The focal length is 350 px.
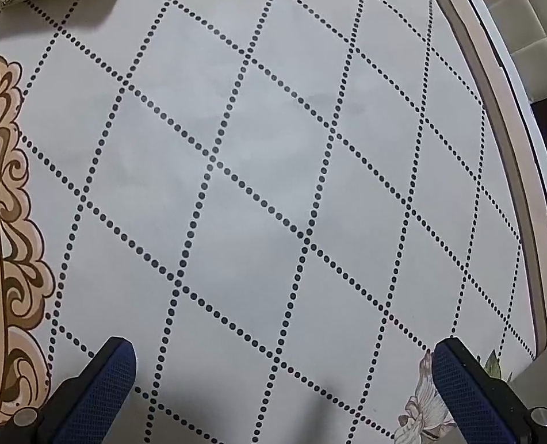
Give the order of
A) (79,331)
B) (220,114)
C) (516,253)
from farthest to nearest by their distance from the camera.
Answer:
(516,253) → (220,114) → (79,331)

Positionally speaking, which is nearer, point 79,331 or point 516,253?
point 79,331

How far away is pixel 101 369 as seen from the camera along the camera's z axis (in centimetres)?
8.7

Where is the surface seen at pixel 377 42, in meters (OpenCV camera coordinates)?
(0.069, -0.122, 0.210)

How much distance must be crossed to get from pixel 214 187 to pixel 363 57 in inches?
5.04

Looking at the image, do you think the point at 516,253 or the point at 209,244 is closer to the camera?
the point at 209,244

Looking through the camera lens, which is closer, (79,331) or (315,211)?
(79,331)

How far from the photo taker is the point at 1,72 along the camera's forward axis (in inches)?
5.86

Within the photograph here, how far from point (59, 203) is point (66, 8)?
0.407 ft

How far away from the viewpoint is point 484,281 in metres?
0.22

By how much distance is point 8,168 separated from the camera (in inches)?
5.84

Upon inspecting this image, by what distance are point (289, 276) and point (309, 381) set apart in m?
0.06

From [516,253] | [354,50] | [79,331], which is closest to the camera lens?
[79,331]

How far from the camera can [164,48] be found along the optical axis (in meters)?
0.17

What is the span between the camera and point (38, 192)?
0.15 m

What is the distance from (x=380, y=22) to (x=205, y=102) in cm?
14.0

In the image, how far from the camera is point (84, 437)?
0.228 feet

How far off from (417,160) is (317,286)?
10.3cm

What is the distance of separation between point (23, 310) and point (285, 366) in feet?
0.47

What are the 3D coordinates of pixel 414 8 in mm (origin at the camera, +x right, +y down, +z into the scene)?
(108, -168, 224)

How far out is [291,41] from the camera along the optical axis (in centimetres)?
19.4

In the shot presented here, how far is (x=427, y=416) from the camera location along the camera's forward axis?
0.20m

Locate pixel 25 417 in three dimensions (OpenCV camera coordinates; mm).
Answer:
(-62, 47, 61)
